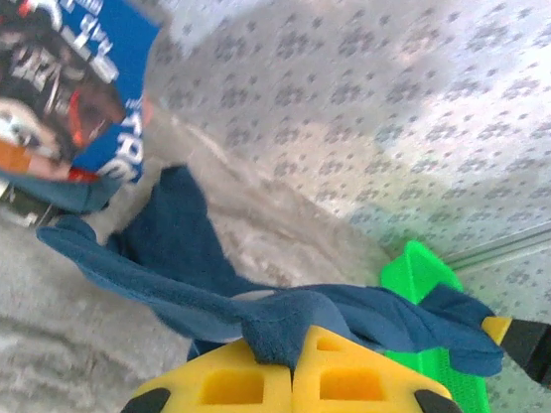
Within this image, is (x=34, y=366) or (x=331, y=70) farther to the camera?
(x=331, y=70)

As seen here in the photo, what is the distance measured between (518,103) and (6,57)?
654 millimetres

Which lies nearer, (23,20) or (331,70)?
(23,20)

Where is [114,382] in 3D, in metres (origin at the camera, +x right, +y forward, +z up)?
(-0.174, 0.424, -0.191)

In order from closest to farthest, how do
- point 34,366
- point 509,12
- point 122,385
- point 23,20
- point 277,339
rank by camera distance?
point 277,339 → point 23,20 → point 34,366 → point 122,385 → point 509,12

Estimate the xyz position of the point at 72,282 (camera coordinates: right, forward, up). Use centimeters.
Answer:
(-22.5, 43.6, -8.4)

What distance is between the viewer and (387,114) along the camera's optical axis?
62.2cm

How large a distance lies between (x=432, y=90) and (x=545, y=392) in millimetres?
639

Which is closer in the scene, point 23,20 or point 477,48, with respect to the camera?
point 23,20

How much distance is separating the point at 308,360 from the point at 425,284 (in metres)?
0.978

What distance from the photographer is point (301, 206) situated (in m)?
0.790

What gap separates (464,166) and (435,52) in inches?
10.41

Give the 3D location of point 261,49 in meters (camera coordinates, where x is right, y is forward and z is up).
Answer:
(-0.019, 0.541, 0.220)

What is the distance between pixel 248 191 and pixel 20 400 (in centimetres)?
43.7

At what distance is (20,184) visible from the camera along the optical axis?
37.5cm

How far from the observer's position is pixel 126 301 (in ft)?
1.537

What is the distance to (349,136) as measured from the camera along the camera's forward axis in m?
0.666

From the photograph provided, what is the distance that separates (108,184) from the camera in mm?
449

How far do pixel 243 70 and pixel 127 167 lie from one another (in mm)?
273

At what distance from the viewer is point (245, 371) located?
0.233 feet

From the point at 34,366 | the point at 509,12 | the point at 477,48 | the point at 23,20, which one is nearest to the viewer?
the point at 23,20

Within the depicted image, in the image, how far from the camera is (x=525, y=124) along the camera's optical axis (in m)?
0.620

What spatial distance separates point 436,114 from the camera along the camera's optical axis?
61.6cm
